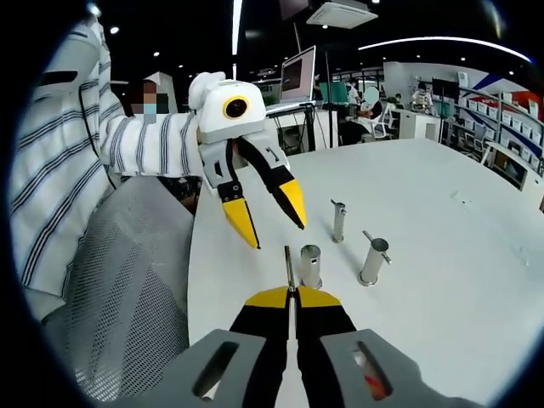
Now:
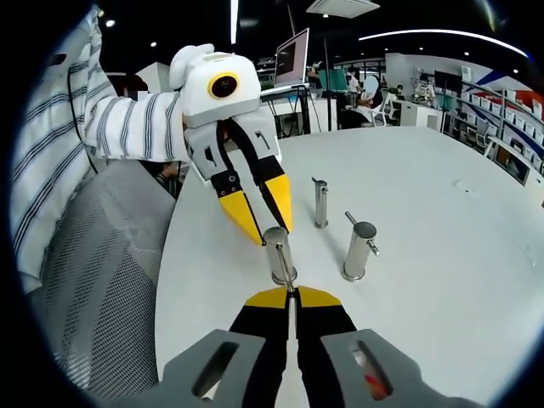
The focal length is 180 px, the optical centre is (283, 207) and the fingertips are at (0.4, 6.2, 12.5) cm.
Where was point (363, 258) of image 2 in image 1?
[377, 267]
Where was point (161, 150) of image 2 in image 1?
[177, 166]
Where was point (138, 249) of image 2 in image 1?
[160, 263]
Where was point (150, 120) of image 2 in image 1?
[165, 138]
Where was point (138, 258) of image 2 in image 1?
[161, 272]
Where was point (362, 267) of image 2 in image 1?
[375, 274]
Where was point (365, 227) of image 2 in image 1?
[380, 242]
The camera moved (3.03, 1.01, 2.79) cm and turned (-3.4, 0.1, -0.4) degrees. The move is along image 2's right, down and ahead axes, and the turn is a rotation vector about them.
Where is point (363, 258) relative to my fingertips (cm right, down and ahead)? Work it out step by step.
Same point in image 1: (377, 267)
Lens distortion: too large to triangulate
Estimated depth ≈ 14.0 cm
Right of the camera ≈ 6.8 cm
Down from the camera ≈ 4.4 cm
Offset = (right, down, depth) - fingertips = (6.8, 4.4, 14.0) - (0.4, 6.2, 12.5) = (6.4, -1.8, 1.5) cm
Between the fingers? no
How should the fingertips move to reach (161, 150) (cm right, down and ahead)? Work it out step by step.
Same point in image 1: (177, 166)
Lens distortion: too large to triangulate
Estimated depth ≈ 19.9 cm
Right of the camera ≈ -17.1 cm
Down from the camera ≈ -7.9 cm
Offset = (right, down, depth) - fingertips = (-17.1, -7.9, 19.9) - (0.4, 6.2, 12.5) = (-17.5, -14.1, 7.4) cm
Between the fingers? no
